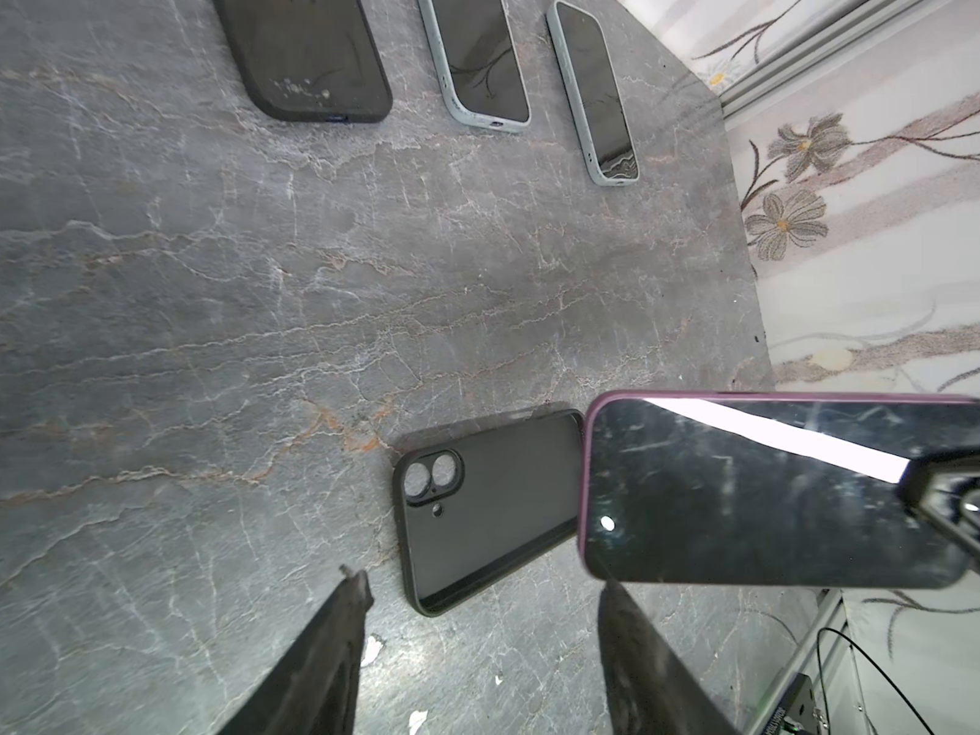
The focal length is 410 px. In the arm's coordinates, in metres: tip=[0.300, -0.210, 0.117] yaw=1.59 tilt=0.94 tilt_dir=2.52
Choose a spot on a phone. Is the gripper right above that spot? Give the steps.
Phone: pixel (773, 503)
Spot straight below the gripper: (317, 541)
Gap right in the image ≈ 0.118 m
Gap up in the image ≈ 0.016 m
Image right, in the arm's axes = (cos(yaw), sin(yaw)) = (cos(1.59), sin(1.59)) = (-0.019, 1.000)
Image up, in the arm's axes = (-sin(yaw), cos(yaw)) = (-1.000, -0.019)
Move = gap right * image right + gap up * image up = 0.118 * (-0.019, 1.000) + 0.016 * (-1.000, -0.019) = (-0.018, 0.118) m
Goal = tip + move = (0.300, -0.210) + (-0.018, 0.118) = (0.282, -0.092) m
Distance to move = sqrt((-0.018)^2 + 0.118^2) = 0.119 m
Lined up (within 0.02 m)? 0.119 >= 0.02, so no
